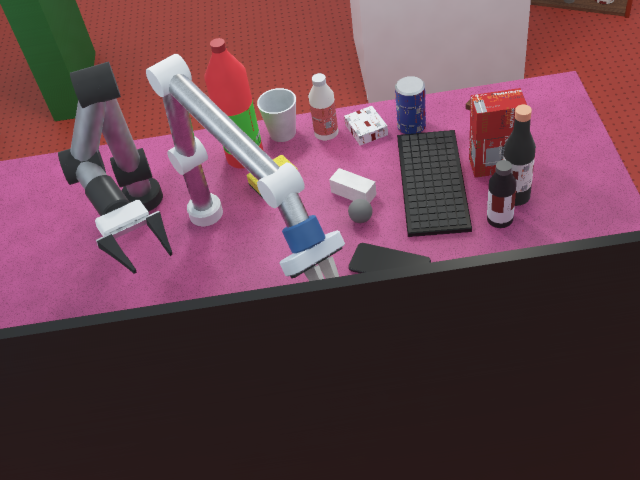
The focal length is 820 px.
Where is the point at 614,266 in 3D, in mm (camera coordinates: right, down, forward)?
(450, 40, 1259)

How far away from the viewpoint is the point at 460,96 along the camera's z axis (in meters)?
1.95

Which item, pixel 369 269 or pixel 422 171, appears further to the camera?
pixel 422 171

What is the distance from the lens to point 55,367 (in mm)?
1303

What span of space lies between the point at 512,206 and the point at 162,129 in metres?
1.90

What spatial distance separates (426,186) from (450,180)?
54mm

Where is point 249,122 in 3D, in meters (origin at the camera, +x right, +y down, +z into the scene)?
(-0.153, -0.255, 1.790)

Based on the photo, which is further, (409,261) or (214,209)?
(214,209)

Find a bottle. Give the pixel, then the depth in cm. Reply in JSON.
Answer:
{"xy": [231, 93], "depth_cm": 171.4}

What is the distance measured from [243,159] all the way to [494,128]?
55.5 cm

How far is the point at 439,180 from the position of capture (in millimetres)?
1752

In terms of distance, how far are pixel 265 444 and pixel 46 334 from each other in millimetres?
506

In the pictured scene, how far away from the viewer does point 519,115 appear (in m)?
1.54

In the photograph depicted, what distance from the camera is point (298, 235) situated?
1393 mm

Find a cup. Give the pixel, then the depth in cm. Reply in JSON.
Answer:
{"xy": [279, 122], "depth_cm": 186.1}

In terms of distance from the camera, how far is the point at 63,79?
10.391 ft

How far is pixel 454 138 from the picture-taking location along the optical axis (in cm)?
183.8

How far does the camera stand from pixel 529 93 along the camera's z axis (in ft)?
6.33

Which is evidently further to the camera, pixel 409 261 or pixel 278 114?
pixel 278 114
